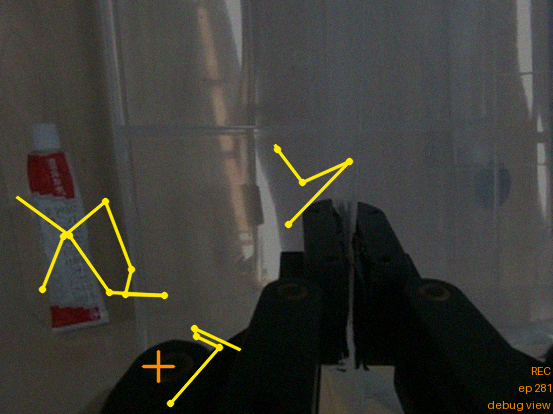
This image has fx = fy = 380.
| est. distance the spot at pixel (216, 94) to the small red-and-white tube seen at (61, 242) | 14 centimeters. |
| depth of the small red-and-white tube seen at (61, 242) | 24 centimeters. |
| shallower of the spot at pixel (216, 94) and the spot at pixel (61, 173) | The spot at pixel (61, 173). |
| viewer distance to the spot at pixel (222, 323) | 30 centimeters. |
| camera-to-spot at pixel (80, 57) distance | 25 centimeters. |
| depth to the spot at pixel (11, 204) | 25 centimeters. |
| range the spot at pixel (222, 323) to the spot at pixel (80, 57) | 21 centimeters. |
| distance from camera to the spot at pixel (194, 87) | 28 centimeters. |
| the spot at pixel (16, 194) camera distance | 25 centimeters. |
